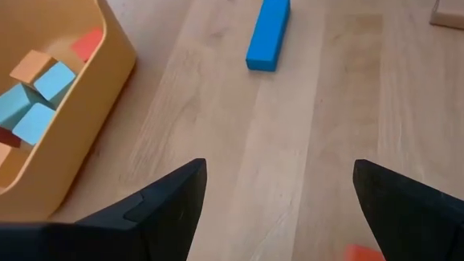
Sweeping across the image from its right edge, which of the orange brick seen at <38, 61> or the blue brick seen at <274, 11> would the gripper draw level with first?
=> the blue brick
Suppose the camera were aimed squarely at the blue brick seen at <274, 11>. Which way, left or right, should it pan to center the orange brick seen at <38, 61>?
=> left
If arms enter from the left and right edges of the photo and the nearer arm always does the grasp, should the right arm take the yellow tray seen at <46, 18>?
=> no
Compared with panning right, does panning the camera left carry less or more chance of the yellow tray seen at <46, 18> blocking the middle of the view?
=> more
